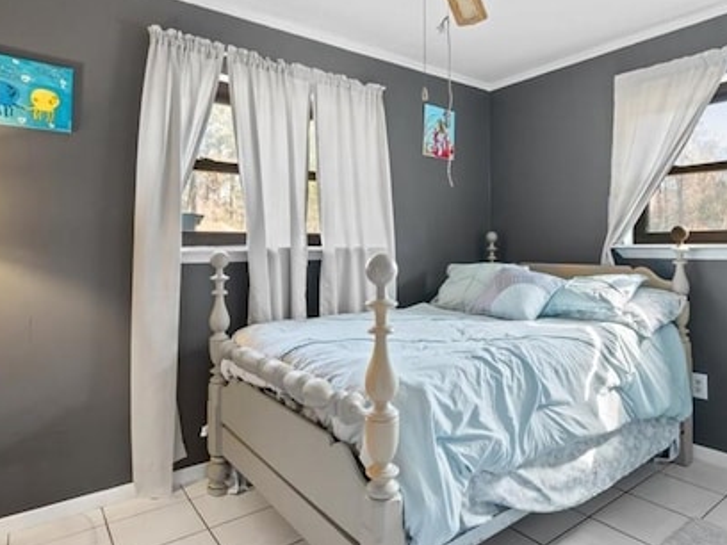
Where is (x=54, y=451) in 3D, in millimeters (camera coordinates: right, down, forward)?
(-1284, 750, 2306)

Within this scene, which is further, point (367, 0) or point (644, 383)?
point (367, 0)

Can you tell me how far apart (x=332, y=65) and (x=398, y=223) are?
1.05m

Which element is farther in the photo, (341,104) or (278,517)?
(341,104)

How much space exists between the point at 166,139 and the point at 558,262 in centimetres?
242

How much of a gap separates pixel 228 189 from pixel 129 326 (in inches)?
32.8

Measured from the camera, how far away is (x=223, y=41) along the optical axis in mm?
2615

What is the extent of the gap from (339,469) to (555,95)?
2818mm

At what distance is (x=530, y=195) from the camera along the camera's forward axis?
3.40 m

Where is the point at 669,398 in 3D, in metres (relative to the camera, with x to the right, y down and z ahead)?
(1.45, 0.59, 2.20)

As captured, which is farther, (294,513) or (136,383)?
(136,383)

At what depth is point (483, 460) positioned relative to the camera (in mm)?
1511

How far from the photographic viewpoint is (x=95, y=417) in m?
2.38

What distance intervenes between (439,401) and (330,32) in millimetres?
2321

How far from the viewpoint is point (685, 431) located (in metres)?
2.45

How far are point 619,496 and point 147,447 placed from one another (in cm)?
216

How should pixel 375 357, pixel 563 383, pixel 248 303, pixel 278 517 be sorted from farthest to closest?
pixel 248 303 → pixel 278 517 → pixel 563 383 → pixel 375 357

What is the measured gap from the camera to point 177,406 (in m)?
2.53

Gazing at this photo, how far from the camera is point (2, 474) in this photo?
2.21 meters

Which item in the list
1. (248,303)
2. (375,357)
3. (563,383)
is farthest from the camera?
(248,303)

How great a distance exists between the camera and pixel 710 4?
2321 millimetres

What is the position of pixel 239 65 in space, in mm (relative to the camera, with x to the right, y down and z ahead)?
(-615, -1065, 2582)

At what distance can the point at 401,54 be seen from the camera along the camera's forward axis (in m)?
3.18
